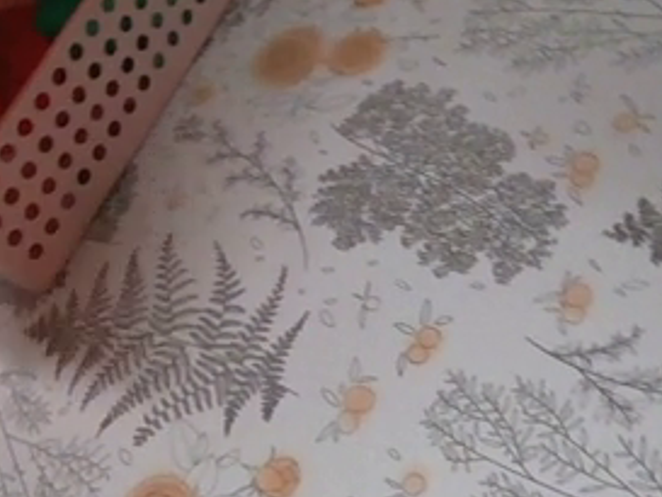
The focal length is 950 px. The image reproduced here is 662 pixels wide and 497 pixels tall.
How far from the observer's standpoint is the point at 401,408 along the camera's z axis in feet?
1.215

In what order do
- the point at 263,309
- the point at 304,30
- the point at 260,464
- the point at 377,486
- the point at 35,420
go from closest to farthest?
the point at 377,486 → the point at 260,464 → the point at 263,309 → the point at 35,420 → the point at 304,30

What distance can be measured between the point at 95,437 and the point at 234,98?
183 mm

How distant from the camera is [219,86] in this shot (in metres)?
0.506

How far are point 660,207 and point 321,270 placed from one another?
0.482ft

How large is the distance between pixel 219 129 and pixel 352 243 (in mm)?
114

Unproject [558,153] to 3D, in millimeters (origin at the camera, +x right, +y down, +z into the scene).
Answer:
(96, -40, 393)

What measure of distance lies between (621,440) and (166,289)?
0.225m

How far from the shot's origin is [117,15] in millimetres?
466

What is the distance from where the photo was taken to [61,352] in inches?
18.31

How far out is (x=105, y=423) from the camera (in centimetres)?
43.2

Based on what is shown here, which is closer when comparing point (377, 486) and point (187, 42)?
point (377, 486)

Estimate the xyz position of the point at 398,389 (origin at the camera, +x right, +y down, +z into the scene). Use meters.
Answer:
(0.027, 0.055, 0.375)

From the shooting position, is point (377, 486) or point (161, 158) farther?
point (161, 158)

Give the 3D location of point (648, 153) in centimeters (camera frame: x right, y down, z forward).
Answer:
(12.8, -3.8, 37.4)

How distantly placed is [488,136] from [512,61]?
41 mm

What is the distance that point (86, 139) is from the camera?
475 millimetres

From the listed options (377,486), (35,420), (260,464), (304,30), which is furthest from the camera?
(304,30)

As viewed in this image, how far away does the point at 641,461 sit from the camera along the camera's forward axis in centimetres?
32.0

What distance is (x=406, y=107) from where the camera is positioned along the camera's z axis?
1.451 feet

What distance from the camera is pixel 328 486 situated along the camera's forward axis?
0.369 meters

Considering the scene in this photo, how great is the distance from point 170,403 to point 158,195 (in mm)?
116

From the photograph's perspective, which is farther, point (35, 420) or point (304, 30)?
point (304, 30)
